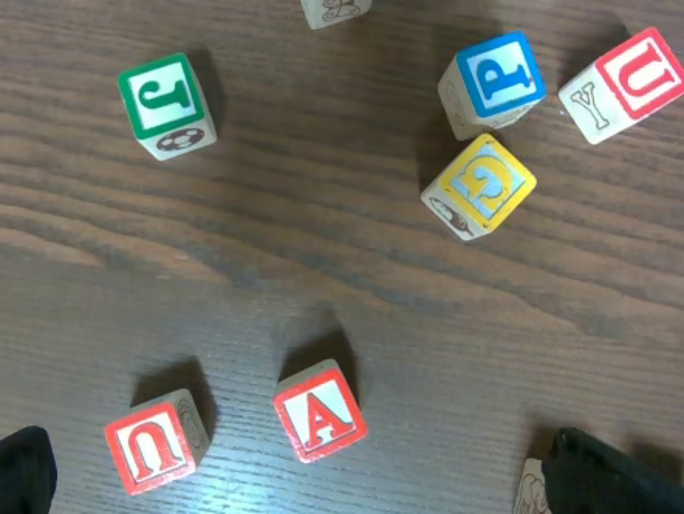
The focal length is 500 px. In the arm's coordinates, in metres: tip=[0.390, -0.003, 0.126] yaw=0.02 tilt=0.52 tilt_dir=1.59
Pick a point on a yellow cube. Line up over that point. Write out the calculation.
Yellow cube: at (478, 183)
Spot straight below the gripper: (292, 379)
Error right in the image ≈ 0.074 m
Error up in the image ≈ 0.079 m
Image right, in the arm's axes = (cos(yaw), sin(yaw)) = (cos(0.02), sin(0.02)) = (1.000, 0.020)
Image up, in the arm's axes = (-sin(yaw), cos(yaw)) = (-0.020, 1.000)
Move = error right × image right + error up × image up = 0.074 × (1.000, 0.020) + 0.079 × (-0.020, 1.000) = (0.072, 0.080) m
New position = tip + move = (0.390, -0.003) + (0.072, 0.080) = (0.462, 0.077) m
Distance to move = √(0.072² + 0.080²) = 0.108 m
Already lined up (within 0.02 m)? 0.108 ≥ 0.02, so no
